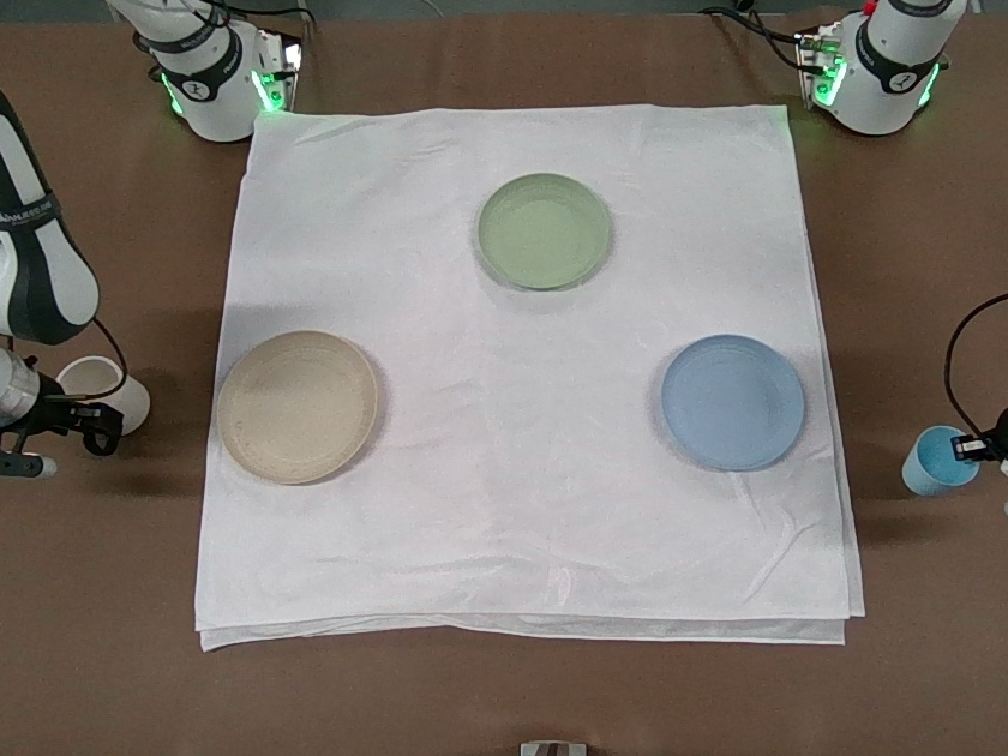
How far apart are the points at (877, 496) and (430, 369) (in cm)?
64.5
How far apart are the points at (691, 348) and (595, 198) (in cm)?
28.4
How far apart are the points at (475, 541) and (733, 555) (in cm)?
33.9
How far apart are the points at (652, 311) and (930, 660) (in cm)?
58.5
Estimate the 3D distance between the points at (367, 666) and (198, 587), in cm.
24.5
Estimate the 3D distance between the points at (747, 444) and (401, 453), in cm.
47.7
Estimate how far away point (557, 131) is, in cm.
127.1
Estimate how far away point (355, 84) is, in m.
1.334
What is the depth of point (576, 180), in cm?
123.0
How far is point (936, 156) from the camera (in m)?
1.256
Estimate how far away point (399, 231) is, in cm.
121.5
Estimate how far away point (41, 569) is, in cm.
105.7
